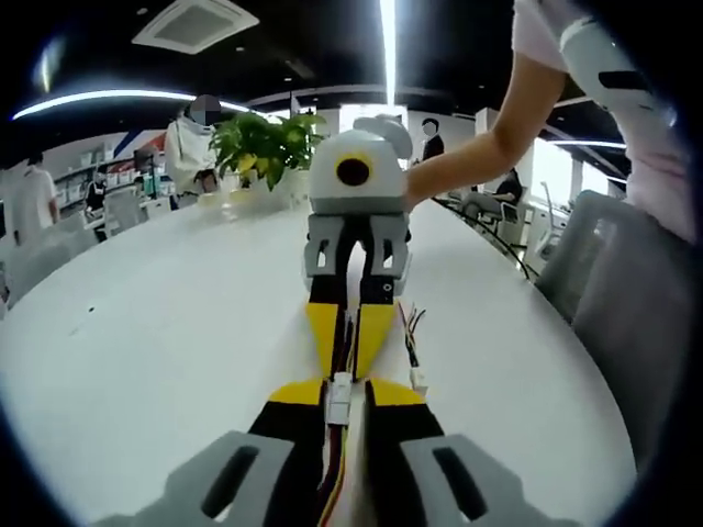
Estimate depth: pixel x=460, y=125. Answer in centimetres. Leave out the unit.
418.5
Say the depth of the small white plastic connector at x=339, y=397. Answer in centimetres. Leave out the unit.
11.5
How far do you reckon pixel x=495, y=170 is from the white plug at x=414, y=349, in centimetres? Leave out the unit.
28.7
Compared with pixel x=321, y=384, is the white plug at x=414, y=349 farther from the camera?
Yes
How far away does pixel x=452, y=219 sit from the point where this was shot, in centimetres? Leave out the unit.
61.8
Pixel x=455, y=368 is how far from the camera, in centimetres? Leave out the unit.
14.7
